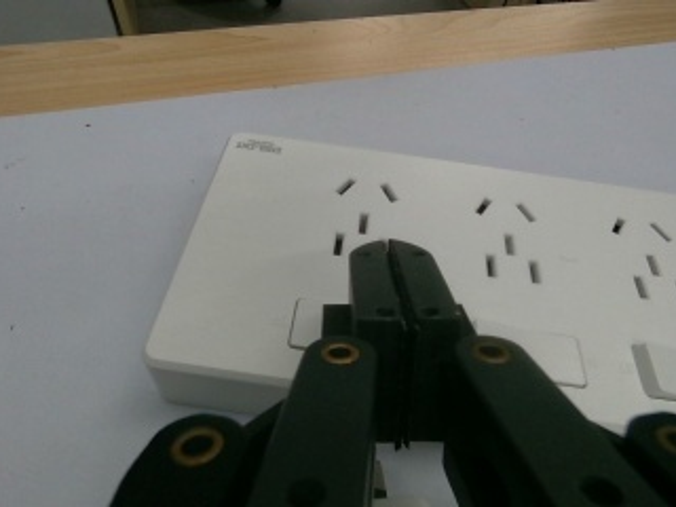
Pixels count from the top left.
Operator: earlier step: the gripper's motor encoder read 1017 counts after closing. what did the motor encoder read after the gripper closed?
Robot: it read 1017 counts.
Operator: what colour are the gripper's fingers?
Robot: black
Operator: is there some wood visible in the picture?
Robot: yes, there's a strip of light wood near the top.
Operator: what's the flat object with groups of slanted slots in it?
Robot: a power strip
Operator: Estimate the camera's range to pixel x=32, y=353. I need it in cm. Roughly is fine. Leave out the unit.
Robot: 13
